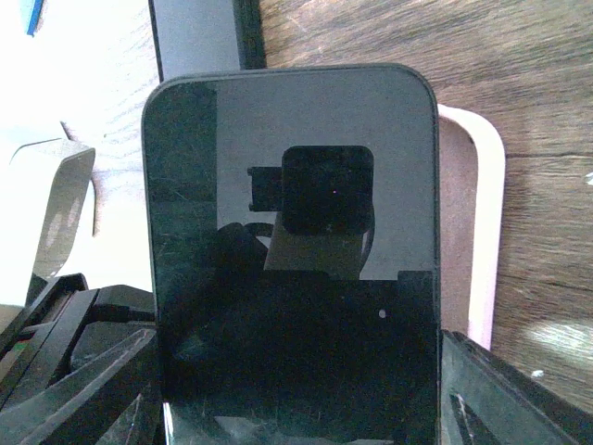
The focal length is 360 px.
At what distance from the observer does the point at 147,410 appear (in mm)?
87

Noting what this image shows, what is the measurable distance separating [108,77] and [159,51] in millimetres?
127

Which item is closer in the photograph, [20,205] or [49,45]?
[20,205]

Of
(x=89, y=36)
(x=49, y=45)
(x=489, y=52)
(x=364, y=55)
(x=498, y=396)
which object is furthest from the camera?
(x=49, y=45)

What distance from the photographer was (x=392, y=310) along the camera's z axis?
0.280ft

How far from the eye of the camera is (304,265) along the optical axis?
0.09 meters

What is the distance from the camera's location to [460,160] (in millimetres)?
97

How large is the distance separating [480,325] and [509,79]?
6.4 cm

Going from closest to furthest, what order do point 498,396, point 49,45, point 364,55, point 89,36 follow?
point 498,396
point 364,55
point 89,36
point 49,45

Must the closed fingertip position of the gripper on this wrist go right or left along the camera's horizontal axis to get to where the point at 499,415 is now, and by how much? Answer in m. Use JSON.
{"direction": "right", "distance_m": 0.037}

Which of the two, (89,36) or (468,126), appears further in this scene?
(89,36)

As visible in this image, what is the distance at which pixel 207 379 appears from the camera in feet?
0.30

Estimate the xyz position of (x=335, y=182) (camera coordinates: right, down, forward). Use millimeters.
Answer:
(9, -9, 82)

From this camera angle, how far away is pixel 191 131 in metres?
0.08

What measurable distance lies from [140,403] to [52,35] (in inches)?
18.23

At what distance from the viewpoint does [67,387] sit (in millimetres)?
63

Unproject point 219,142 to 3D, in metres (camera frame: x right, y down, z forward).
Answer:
(-0.017, -0.018, 0.083)

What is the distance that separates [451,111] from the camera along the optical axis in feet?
0.32

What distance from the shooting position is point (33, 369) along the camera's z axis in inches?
3.88

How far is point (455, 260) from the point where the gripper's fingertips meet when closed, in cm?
5.1

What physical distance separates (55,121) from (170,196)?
470 mm

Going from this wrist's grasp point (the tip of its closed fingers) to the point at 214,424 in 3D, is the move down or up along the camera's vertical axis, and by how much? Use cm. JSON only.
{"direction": "down", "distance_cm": 1.7}

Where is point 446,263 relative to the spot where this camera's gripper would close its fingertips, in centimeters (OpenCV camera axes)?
(4.2, -2.2, 1.0)

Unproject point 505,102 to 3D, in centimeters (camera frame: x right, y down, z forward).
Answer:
(5.1, -2.9, 8.7)

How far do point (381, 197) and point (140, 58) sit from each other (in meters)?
0.22

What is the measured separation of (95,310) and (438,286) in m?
0.12

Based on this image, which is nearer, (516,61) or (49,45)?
(516,61)
